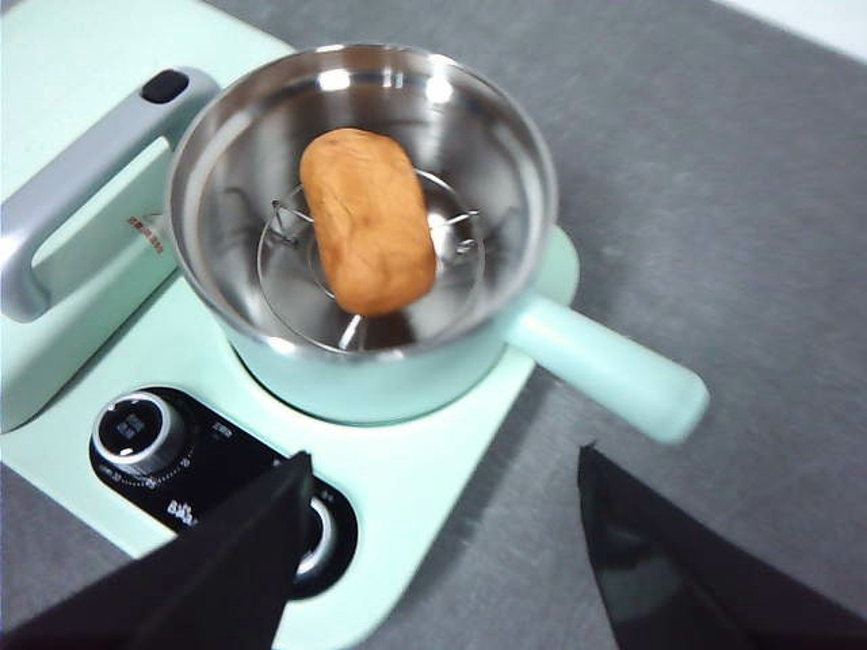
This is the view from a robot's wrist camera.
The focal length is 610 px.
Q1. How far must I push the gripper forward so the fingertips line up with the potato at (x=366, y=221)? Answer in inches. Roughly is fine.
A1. approximately 5 inches

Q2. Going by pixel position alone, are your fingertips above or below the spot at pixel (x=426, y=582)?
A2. above

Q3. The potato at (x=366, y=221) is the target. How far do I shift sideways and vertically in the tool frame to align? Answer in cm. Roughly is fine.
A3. 3 centimetres left, 2 centimetres up

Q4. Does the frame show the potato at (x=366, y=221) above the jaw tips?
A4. yes

